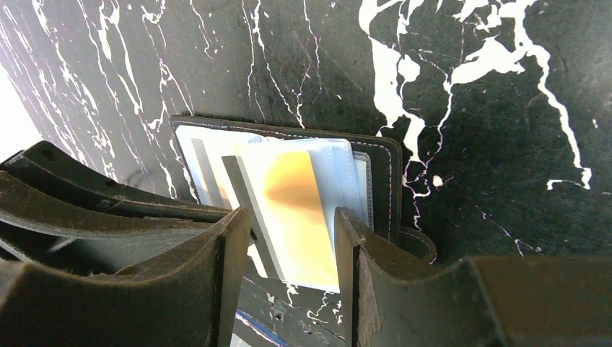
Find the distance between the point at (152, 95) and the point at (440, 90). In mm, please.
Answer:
approximately 194mm
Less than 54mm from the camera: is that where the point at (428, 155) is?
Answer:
no
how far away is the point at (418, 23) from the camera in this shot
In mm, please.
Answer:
approximately 98mm
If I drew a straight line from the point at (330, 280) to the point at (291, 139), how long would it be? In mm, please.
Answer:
approximately 82mm
